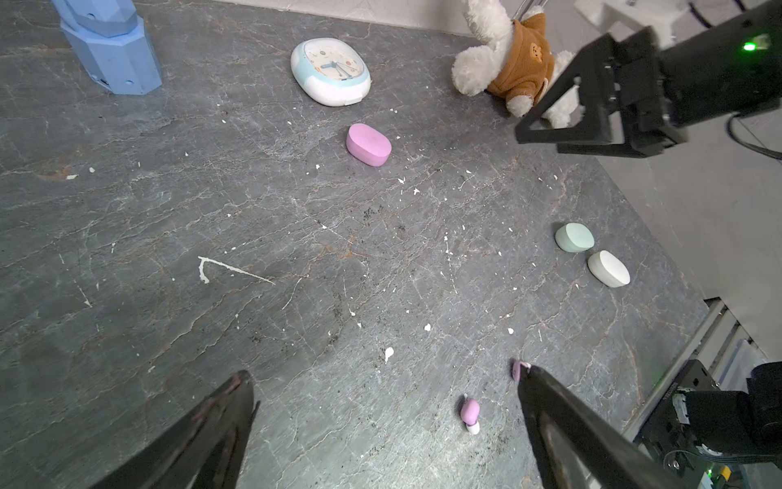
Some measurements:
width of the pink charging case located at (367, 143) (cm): 5.8
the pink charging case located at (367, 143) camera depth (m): 0.349
